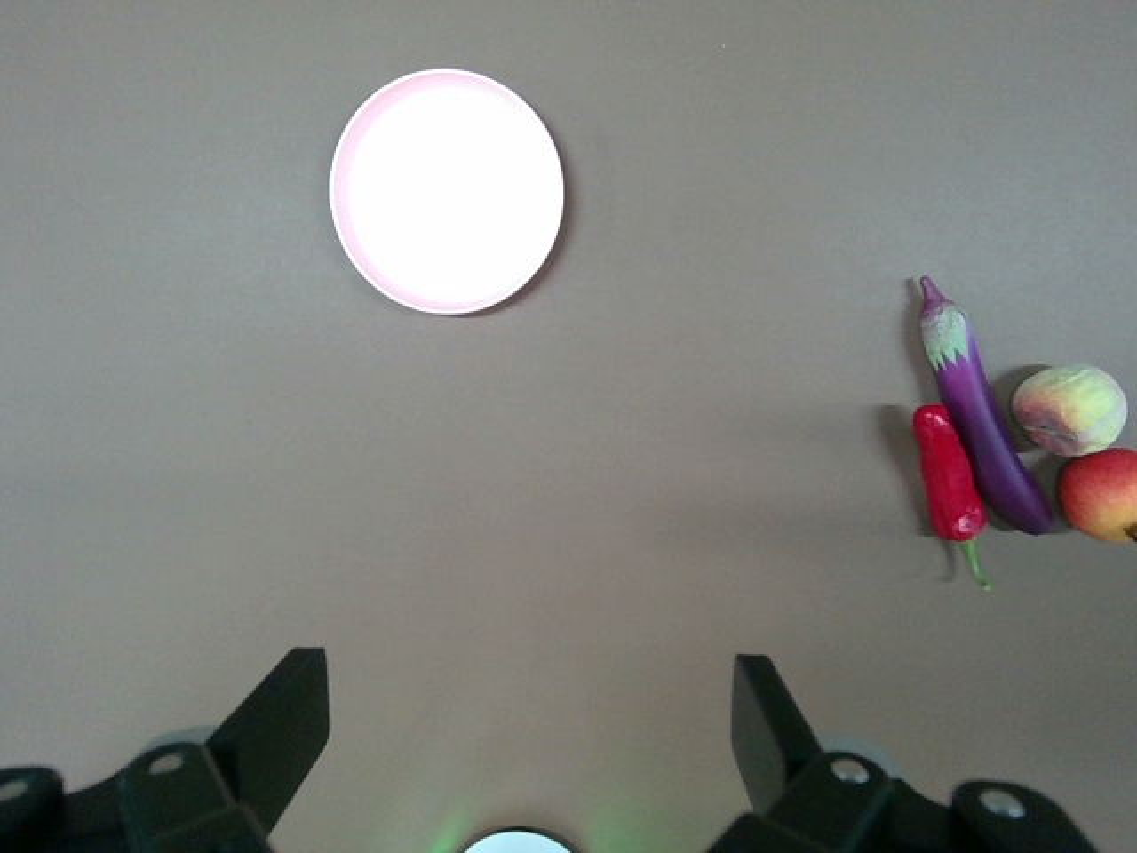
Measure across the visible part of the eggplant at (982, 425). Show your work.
Physical span ~ 24.2 cm
Edge pixels: (920, 280), (1028, 531)
Apparent span = sqrt((1028 - 920)**2 + (531 - 280)**2) = 273 px
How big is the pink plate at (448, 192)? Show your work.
Physical span ~ 19.8 cm
Edge pixels: (446, 70), (446, 313)
Apparent span = 313 - 70 = 243 px
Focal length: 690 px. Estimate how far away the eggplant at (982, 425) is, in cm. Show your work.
Distance = focal length * physical span / apparent span = 690 * 24.2 / 273 = 61.2 cm
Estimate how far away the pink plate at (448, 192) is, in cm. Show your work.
Distance = focal length * physical span / apparent span = 690 * 19.8 / 243 = 56.2 cm
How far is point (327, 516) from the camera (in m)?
0.651
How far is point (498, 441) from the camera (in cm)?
63.2
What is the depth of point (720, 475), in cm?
63.0
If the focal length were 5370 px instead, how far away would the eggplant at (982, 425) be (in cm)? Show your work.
Distance = focal length * physical span / apparent span = 5370 * 24.2 / 273 = 476.0 cm
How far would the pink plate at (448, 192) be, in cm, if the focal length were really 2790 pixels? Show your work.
Distance = focal length * physical span / apparent span = 2790 * 19.8 / 243 = 227.3 cm
